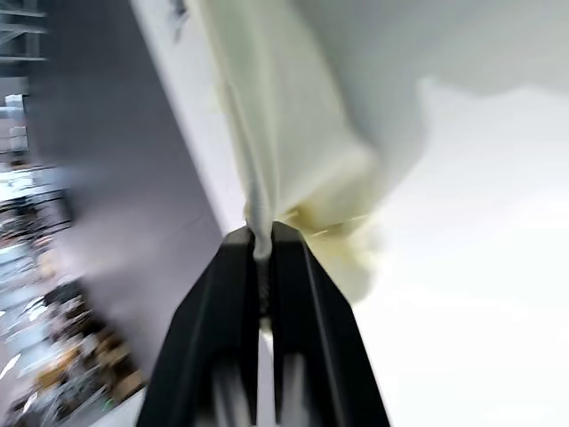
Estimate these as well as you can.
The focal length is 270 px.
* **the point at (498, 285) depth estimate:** 21 centimetres
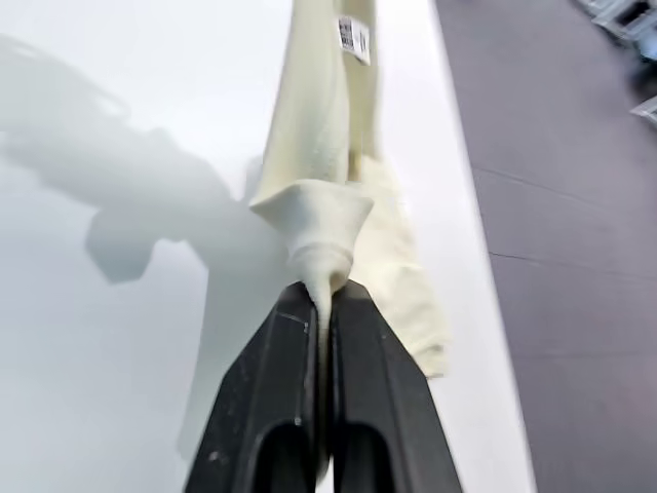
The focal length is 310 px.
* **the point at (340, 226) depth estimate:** 9 centimetres
